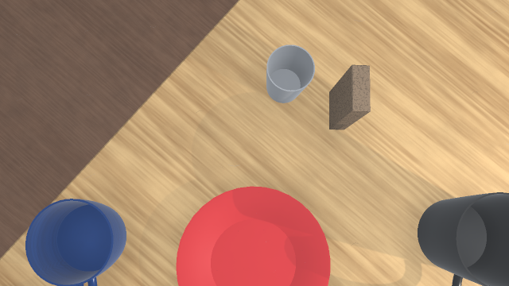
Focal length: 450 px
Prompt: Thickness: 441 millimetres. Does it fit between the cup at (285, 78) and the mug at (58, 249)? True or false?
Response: false

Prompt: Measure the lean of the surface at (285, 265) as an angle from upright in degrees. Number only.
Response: 90

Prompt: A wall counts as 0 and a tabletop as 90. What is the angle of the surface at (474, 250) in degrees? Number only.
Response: 90

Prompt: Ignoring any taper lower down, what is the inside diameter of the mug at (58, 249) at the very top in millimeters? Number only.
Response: 84

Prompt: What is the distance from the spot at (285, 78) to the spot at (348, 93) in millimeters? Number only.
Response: 113

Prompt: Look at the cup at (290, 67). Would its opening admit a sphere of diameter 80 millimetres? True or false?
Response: false

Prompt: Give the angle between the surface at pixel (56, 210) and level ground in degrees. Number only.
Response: 88

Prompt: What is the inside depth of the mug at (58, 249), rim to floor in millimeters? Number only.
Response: 68

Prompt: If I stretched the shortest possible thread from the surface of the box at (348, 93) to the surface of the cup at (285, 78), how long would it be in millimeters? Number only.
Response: 32

